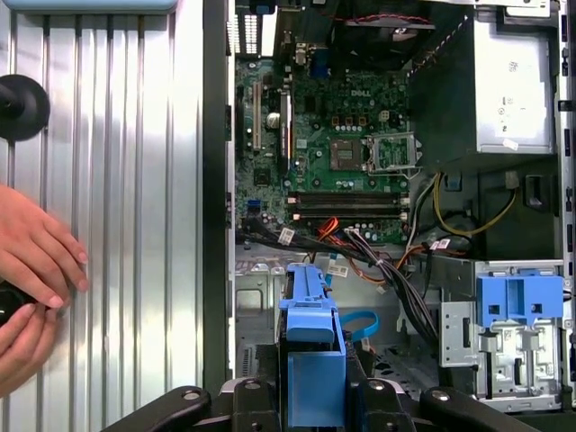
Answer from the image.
Prompt: Which is at a greater distance from the camera, the spot at (275, 157) or the spot at (560, 184)? Answer in a sentence.
Response: Looking at the spot at (275, 157) and the spot at (560, 184), the one further back is the spot at (275, 157).

Prompt: Estimate the real-world distance between the spot at (27, 76) and the spot at (560, 184). Use millimeters. Answer in a sentence.
Response: Going straight from the spot at (27, 76) to the spot at (560, 184) covers 628 millimetres.

Prompt: Estimate the camera's range to the spot at (116, 116). Use millimeters. Answer in a sentence.
Response: From the lens, the spot at (116, 116) is about 465 millimetres away.

Prompt: Using depth, how far is the spot at (275, 157) from the spot at (116, 116)? Use millimeters. Answer in a sentence.
Response: The segment joining the spot at (275, 157) and the spot at (116, 116) has a length of 216 millimetres.

Prompt: From the viewpoint of this shot, is the spot at (413, 185) under 200 millimetres away? Yes or no?
Response: no

Prompt: Find the depth of the spot at (27, 76). Use millimeters. Answer in a sentence.
Response: Relative to the camera, the spot at (27, 76) sits at a depth of 455 millimetres.

